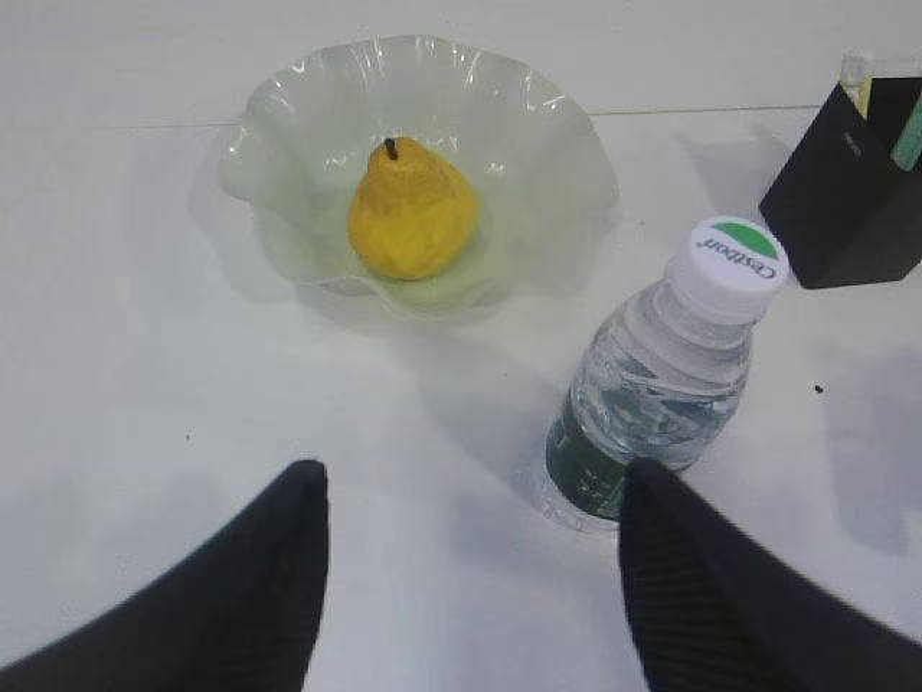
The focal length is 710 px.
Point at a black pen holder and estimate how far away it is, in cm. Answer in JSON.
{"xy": [843, 208], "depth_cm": 40.3}
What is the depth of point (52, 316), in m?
0.381
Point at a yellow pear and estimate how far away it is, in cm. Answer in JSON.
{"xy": [414, 205], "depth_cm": 36.5}
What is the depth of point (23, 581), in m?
0.306
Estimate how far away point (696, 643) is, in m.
0.086
